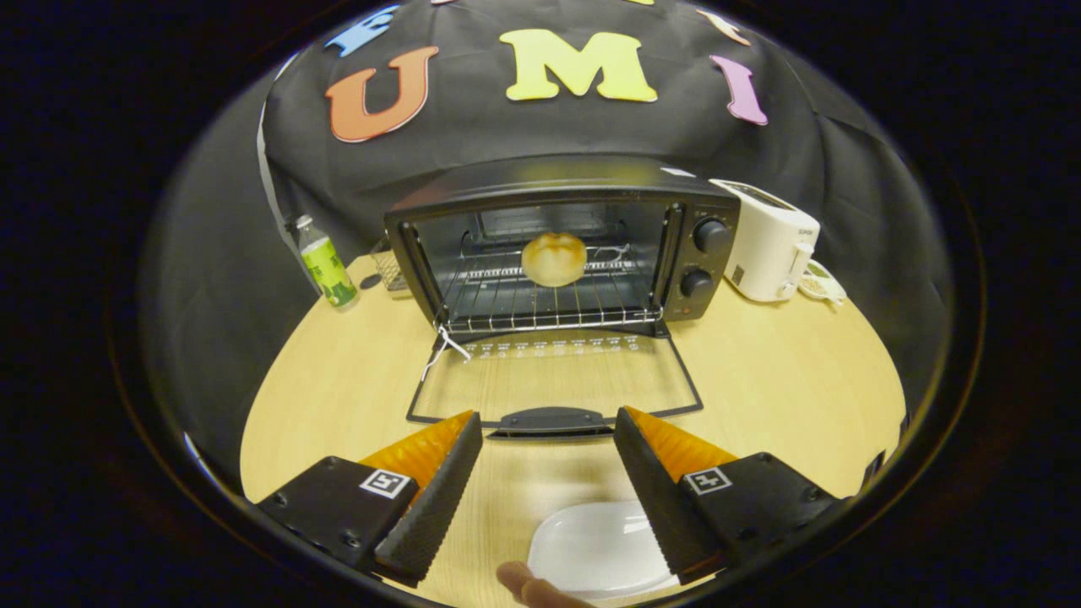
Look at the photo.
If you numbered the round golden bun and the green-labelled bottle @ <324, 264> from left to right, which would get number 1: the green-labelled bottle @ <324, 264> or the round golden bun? The green-labelled bottle
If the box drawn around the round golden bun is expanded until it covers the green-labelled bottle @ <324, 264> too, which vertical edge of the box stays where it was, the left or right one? Right
